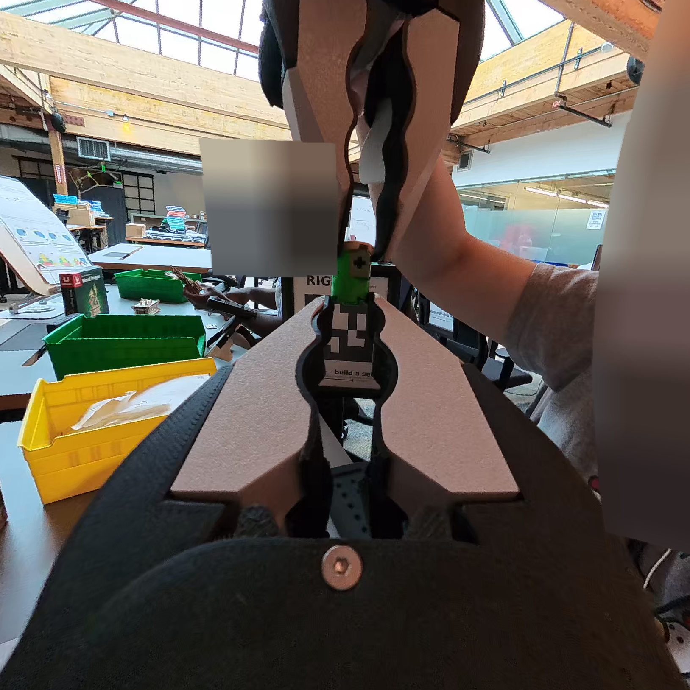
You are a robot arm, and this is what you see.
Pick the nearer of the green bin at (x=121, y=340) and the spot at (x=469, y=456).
The spot at (x=469, y=456)

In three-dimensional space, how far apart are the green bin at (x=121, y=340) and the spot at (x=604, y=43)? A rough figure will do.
599 cm

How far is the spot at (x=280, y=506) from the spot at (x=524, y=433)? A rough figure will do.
5 cm

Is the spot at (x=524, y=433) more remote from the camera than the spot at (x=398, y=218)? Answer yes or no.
No

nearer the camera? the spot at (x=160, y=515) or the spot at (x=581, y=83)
The spot at (x=160, y=515)

